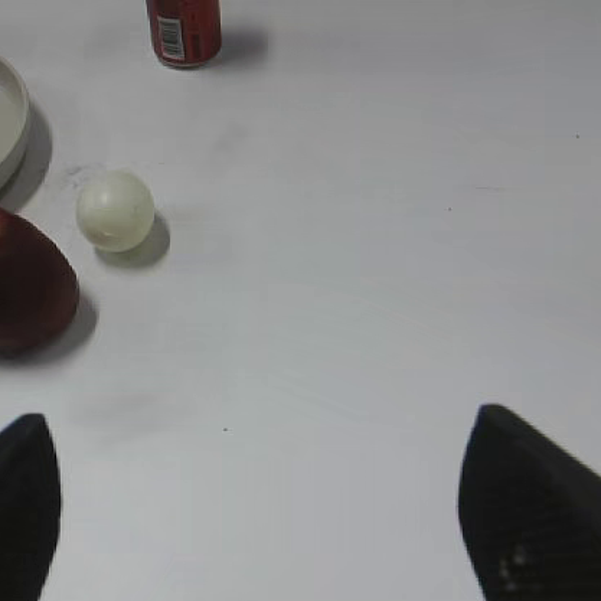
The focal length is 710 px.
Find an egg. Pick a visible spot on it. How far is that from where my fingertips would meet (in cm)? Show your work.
Where the fingertips would meet: pixel (264, 467), depth ~ 12.1 cm
Egg: pixel (116, 211), depth ~ 40.3 cm
Ahead = object depth - fingertip depth = 40.3 - 12.1 = 28.2 cm
Right of the fingertips ~ -8.7 cm
Down from the fingertips ~ -8.7 cm
Distance = sqrt(ahead**2 + right**2 + down**2) = sqrt(28.2**2 + (-8.7)**2 + (-8.7)**2) = 30.8 cm
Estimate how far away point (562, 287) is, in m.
0.406
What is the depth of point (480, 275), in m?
0.413
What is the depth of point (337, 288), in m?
0.412
